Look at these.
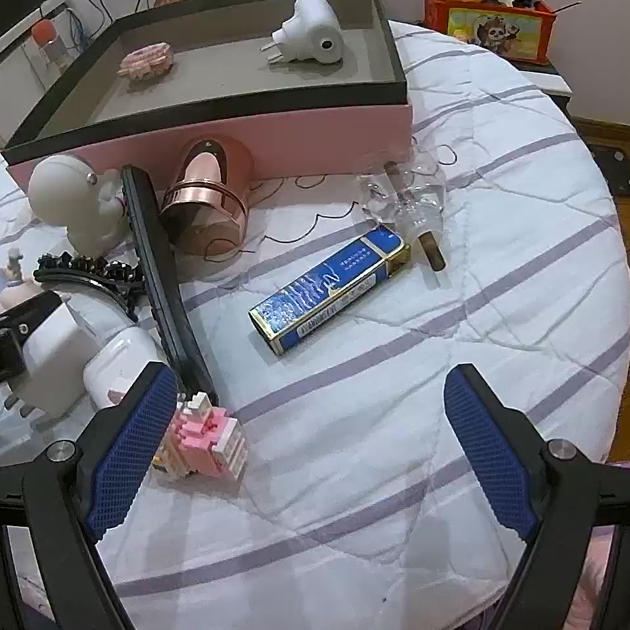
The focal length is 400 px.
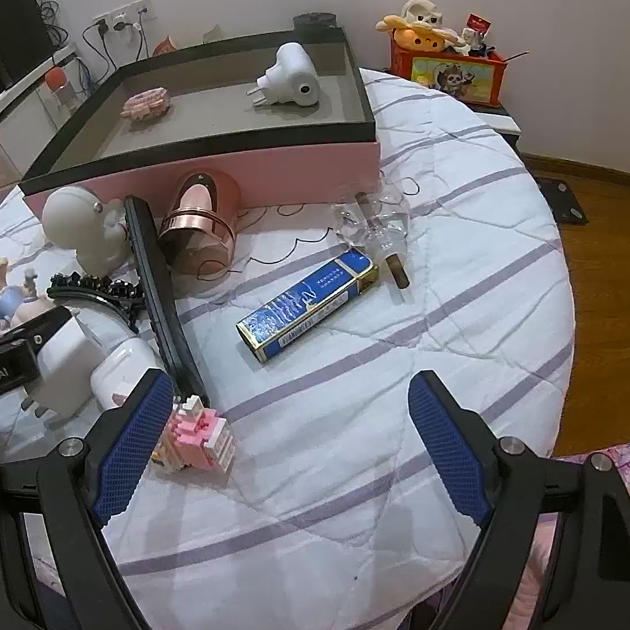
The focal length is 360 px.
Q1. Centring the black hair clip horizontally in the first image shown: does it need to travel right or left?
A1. right

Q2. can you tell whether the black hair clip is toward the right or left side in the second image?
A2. left

